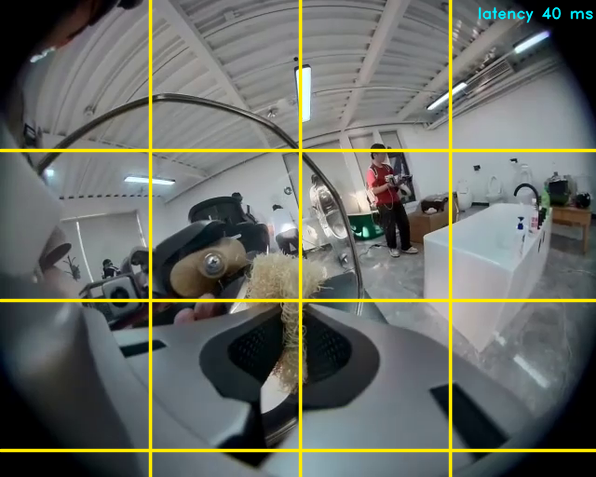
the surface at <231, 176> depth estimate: 3.3 m.
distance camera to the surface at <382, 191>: 1.7 m.
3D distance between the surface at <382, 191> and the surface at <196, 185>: 4.4 m.
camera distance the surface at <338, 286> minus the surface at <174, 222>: -3.1 m.
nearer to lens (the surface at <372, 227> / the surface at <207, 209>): The surface at <207, 209>.
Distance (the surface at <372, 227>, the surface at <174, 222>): 5.4 m.
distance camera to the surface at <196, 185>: 3.3 m.
